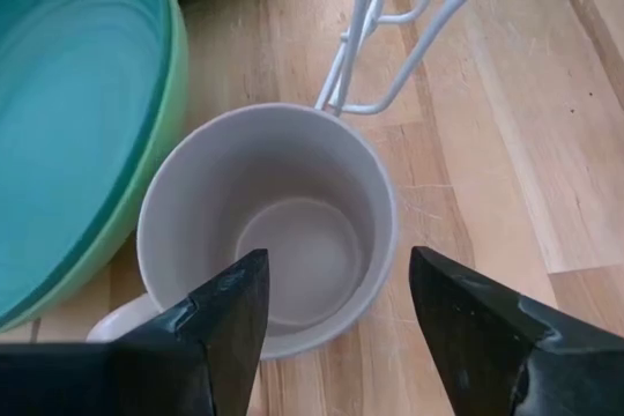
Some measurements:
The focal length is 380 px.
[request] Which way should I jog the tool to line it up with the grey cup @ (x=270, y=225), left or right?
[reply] left
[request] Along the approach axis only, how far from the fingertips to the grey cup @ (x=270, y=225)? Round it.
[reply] about 0.13 m
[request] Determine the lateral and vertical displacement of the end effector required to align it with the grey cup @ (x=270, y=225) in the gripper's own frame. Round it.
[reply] left by 0.03 m, then down by 0.04 m
